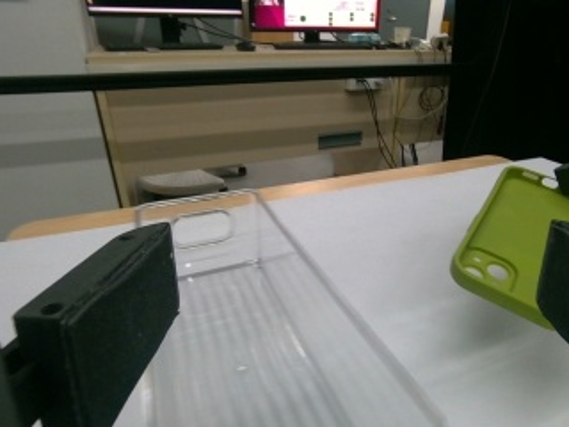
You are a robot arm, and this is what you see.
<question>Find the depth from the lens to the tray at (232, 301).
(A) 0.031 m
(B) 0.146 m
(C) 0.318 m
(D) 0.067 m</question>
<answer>(C) 0.318 m</answer>
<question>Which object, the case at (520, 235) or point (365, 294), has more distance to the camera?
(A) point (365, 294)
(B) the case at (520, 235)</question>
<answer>(A) point (365, 294)</answer>
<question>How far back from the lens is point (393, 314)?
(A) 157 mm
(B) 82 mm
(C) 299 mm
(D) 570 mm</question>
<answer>(C) 299 mm</answer>
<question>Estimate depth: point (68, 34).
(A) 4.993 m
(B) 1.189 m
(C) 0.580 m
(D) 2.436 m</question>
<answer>(B) 1.189 m</answer>
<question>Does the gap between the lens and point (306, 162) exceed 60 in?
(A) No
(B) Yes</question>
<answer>(B) Yes</answer>
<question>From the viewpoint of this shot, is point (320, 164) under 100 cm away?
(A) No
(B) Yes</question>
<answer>(A) No</answer>
